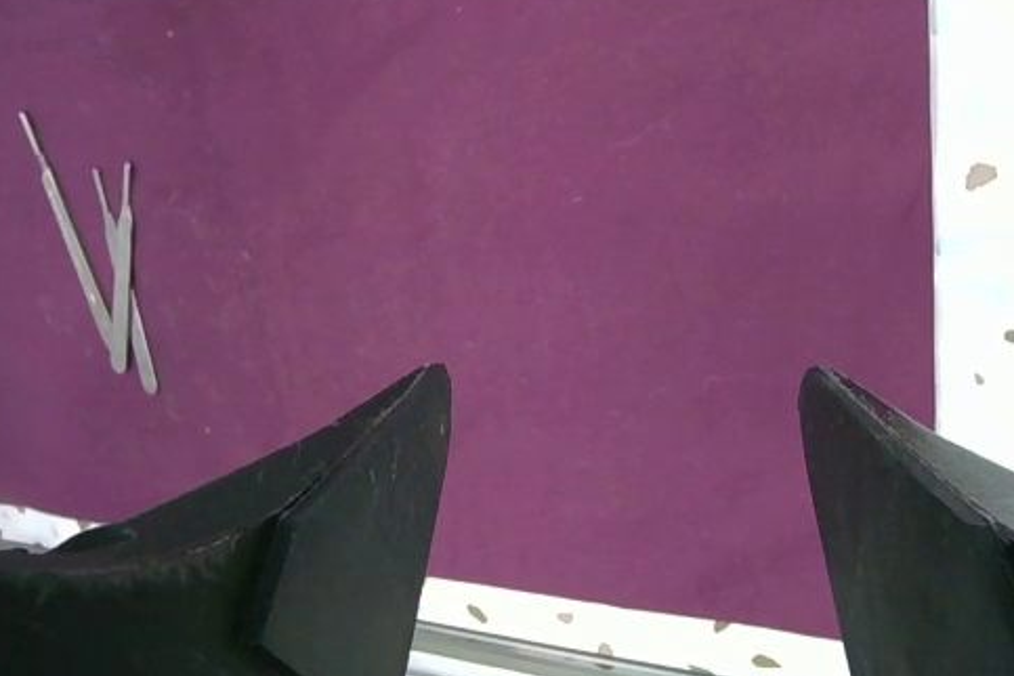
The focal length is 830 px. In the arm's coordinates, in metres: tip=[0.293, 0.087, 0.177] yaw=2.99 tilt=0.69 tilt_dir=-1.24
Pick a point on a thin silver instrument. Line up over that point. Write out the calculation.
Thin silver instrument: pixel (49, 177)
Going straight down, the gripper lands at: (792, 218)
Error right in the image ~ -0.389 m
Error up in the image ~ -0.006 m (measured in the arm's xy plane; from this camera angle, the point appears above the landing spot)
Image right, in the arm's axes = (cos(yaw), sin(yaw)) = (cos(2.99), sin(2.99)) = (-0.989, 0.151)
Image up, in the arm's axes = (-sin(yaw), cos(yaw)) = (-0.151, -0.989)
Move = error right * image right + error up * image up = -0.389 * (-0.989, 0.151) + (-0.006) * (-0.151, -0.989) = (0.386, -0.053) m
New position = tip + move = (0.293, 0.087) + (0.386, -0.053) = (0.679, 0.034) m
Length of the move = sqrt(0.386**2 + (-0.053)**2) = 0.390 m
Already lined up (within 0.02 m)? 0.390 >= 0.02, so no
